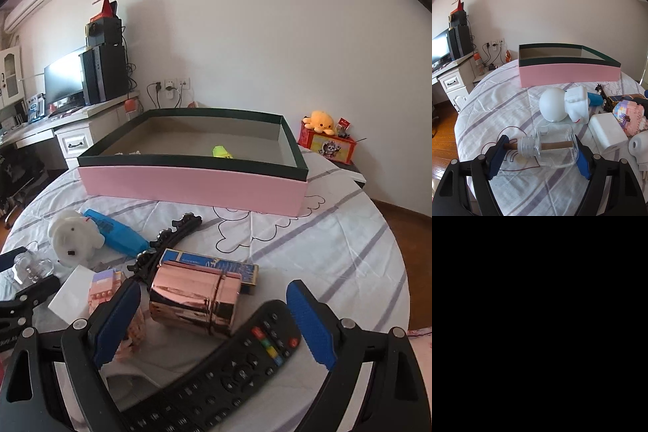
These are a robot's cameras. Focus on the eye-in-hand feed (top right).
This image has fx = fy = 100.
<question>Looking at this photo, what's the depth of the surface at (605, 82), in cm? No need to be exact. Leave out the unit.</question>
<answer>23</answer>
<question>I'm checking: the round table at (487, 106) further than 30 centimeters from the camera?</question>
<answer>No.</answer>
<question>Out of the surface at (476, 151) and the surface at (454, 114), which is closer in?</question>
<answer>surface at (476, 151)</answer>
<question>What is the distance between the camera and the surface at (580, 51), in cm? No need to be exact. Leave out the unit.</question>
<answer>39</answer>
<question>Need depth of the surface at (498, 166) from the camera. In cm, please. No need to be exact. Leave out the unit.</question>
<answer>8</answer>
